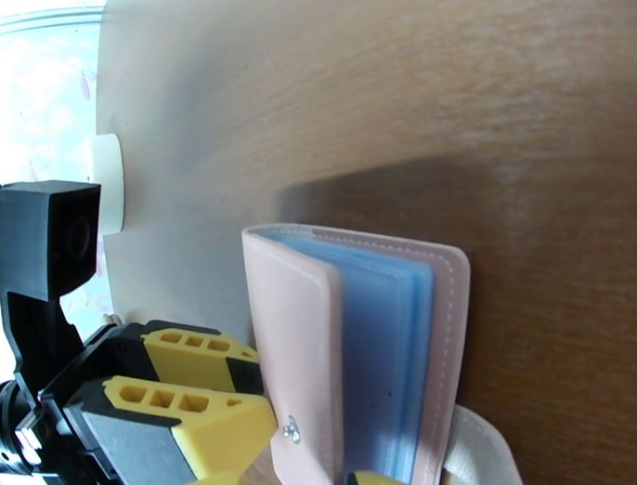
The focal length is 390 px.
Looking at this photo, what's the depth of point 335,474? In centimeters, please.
8.8 cm
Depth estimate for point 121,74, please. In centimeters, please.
34.9 cm
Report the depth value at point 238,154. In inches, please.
6.5 in
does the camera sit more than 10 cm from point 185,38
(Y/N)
Y
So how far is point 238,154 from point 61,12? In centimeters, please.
65.2 cm
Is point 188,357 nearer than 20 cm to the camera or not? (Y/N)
Y
